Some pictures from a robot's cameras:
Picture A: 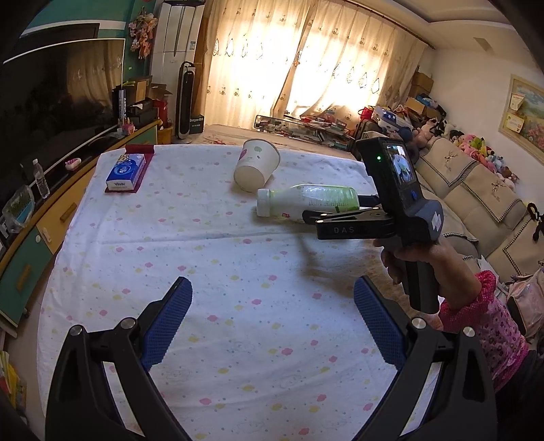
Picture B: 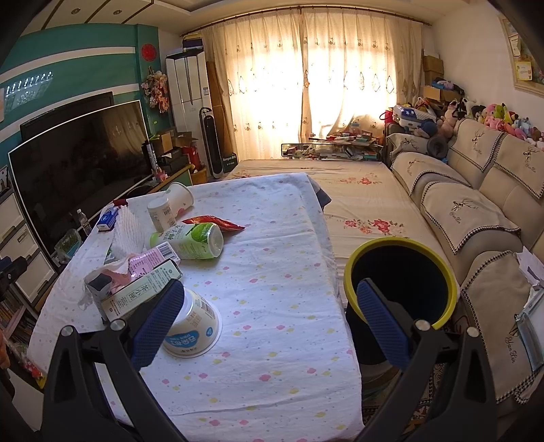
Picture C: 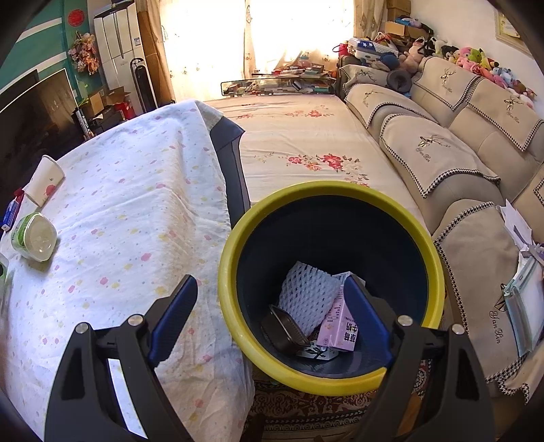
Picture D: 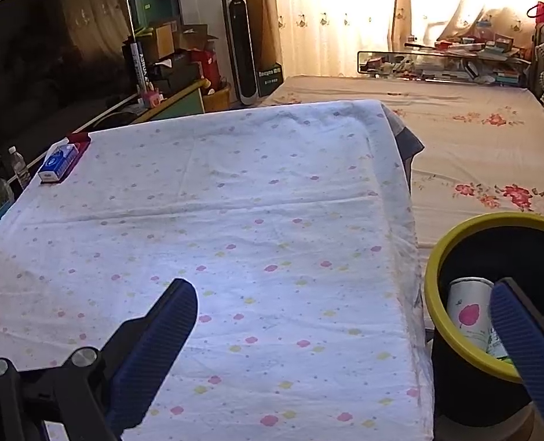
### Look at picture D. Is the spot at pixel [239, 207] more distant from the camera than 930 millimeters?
No.

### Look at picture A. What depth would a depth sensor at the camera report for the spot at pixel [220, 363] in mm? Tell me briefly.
153 millimeters.

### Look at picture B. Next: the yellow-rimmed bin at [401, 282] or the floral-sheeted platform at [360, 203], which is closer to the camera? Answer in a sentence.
I'd say the yellow-rimmed bin.

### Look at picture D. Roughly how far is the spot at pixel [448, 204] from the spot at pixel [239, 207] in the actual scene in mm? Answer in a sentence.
My estimate is 963 millimeters.

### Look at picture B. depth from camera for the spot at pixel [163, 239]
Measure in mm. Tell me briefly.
Around 324 millimeters.

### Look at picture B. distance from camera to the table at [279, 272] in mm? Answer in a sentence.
Its depth is about 305 millimeters.

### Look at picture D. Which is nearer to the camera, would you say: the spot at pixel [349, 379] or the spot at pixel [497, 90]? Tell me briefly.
The spot at pixel [349, 379], I think.

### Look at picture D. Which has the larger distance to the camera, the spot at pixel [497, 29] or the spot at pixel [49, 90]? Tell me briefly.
The spot at pixel [497, 29], by depth.

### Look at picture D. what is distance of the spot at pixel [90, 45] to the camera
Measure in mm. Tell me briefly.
Approximately 1696 millimeters.

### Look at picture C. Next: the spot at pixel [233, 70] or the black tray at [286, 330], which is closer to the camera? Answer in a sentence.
The closer one is the black tray at [286, 330].

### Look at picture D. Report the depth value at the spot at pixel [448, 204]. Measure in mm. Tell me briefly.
1122 millimeters, roughly.

